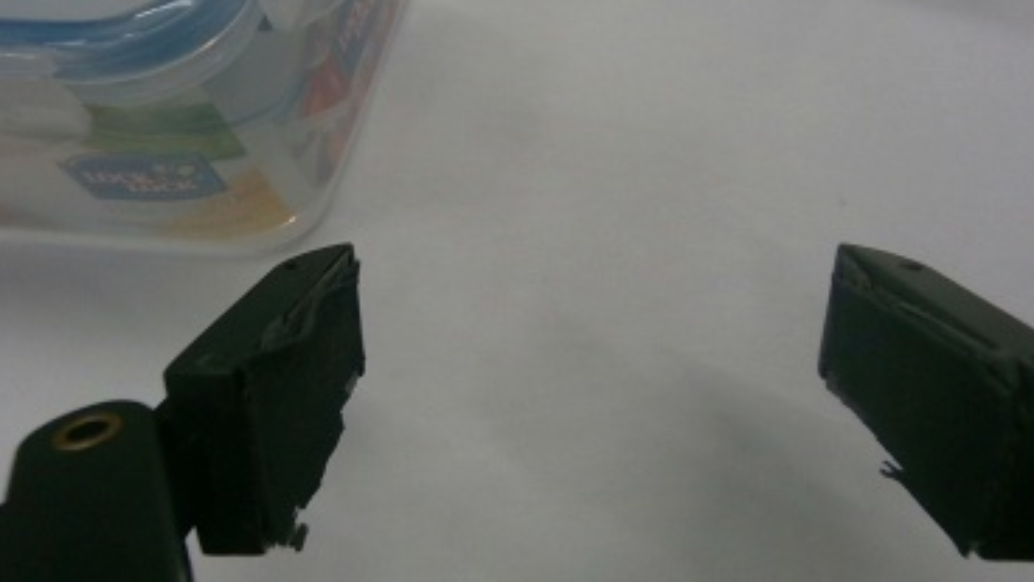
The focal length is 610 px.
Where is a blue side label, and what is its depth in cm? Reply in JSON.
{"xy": [119, 175], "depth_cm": 13.0}
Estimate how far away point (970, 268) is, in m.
0.14
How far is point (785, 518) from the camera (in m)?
0.12
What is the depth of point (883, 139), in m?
0.16
